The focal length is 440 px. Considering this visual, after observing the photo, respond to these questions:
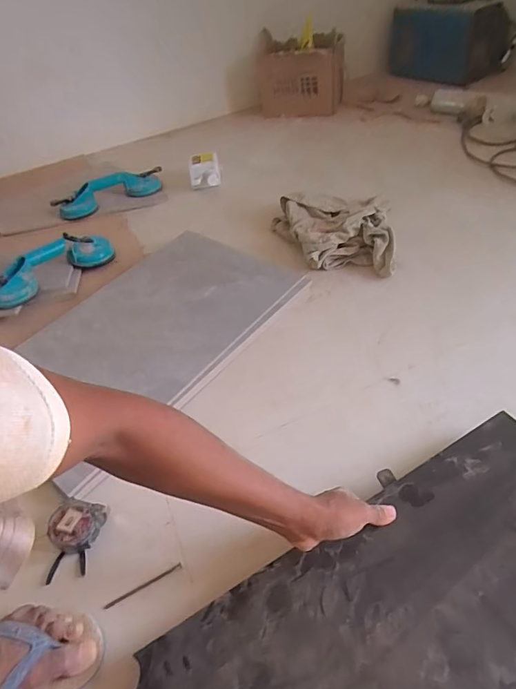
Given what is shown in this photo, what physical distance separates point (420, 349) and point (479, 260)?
1.057ft

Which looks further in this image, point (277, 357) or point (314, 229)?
point (314, 229)

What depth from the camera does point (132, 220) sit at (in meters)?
1.308

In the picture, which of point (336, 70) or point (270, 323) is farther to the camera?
point (336, 70)

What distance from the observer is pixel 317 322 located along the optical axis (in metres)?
0.864

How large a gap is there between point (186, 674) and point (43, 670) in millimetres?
166

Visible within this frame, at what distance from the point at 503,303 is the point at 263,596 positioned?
0.673 metres

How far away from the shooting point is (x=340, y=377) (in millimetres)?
761

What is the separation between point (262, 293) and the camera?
91.3 centimetres

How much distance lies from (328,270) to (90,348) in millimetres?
526

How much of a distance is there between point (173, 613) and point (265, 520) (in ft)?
0.644

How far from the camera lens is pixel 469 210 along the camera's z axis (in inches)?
43.98

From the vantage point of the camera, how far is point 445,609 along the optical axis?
467mm

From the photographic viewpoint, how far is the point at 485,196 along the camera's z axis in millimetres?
1154

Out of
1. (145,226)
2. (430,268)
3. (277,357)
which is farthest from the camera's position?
(145,226)

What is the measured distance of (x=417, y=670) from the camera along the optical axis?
0.432m

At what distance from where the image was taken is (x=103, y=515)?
0.625 m

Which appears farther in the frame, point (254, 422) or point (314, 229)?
point (314, 229)

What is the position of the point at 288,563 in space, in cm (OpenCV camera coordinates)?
(3.5, 25.8, 52.0)

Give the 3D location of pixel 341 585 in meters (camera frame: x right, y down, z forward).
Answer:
(0.095, 0.271, 0.496)

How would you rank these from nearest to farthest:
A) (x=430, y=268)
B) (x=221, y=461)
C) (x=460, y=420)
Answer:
(x=221, y=461) → (x=460, y=420) → (x=430, y=268)

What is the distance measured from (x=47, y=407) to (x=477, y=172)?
1.301 metres

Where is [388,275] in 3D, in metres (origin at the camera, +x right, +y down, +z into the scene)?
(0.272, -0.143, 0.918)
